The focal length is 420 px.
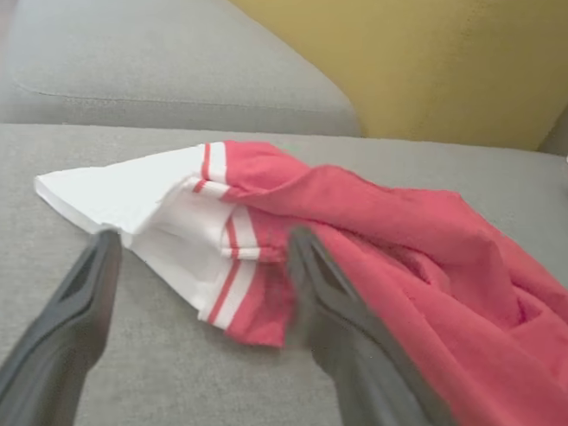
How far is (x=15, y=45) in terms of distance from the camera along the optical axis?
554 mm

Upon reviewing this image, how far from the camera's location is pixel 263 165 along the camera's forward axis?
8.25 inches

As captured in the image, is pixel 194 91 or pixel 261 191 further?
pixel 194 91

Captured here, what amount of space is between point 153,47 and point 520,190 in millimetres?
503

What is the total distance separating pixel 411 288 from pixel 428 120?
53.9 cm

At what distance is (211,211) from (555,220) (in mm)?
352

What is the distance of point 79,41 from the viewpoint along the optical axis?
562 mm

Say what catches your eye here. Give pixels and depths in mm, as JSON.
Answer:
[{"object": "yellow backrest", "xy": [425, 5], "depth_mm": 658}]

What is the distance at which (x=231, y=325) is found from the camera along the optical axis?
7.89 inches

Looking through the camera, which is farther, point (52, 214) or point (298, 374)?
point (52, 214)

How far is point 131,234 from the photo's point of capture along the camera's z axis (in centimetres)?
20.6

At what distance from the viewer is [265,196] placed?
199mm

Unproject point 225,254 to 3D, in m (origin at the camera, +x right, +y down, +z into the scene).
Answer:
(-0.028, 0.020, 0.201)

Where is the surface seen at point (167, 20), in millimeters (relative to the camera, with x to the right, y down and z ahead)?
(-207, -348, 727)

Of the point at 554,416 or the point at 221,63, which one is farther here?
the point at 221,63

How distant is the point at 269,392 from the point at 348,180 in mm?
111

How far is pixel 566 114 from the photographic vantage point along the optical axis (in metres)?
0.809

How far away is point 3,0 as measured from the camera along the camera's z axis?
5.966 feet
